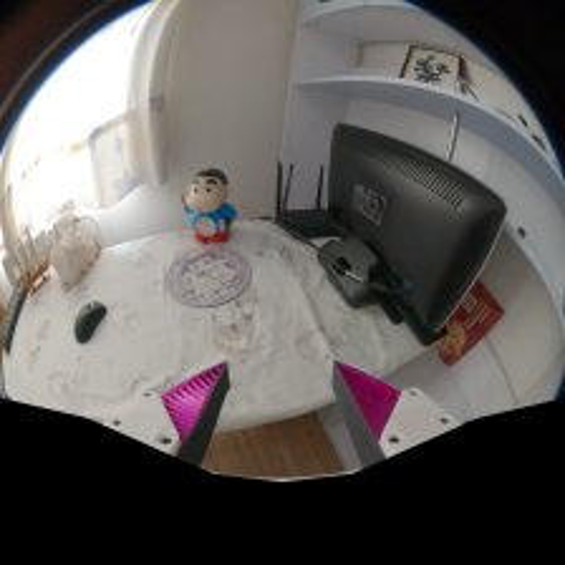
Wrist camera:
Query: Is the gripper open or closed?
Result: The gripper is open.
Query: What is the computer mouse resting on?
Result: The tablecloth on the table
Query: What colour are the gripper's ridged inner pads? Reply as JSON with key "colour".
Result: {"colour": "magenta"}
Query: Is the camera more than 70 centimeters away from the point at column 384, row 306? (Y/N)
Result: N
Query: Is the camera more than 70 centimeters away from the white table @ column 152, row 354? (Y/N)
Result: N
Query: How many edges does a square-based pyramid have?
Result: A square-based pyramid has eight edges.
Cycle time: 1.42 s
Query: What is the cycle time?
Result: The cycle time is 1.42 s.
